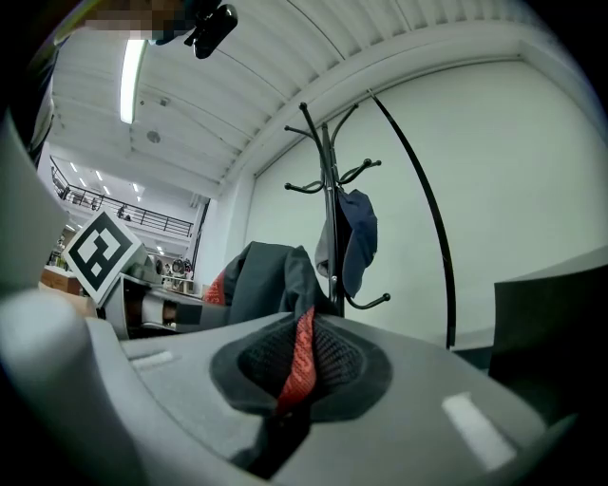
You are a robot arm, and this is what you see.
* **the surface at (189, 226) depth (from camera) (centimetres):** 618.3
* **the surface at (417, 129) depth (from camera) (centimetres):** 57.4
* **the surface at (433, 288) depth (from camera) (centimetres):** 43.1
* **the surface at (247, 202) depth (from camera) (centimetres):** 178.9
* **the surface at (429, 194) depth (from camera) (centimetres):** 50.9
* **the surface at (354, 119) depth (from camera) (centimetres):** 93.2
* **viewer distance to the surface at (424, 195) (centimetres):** 52.7
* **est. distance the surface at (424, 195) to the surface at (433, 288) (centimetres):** 40.7
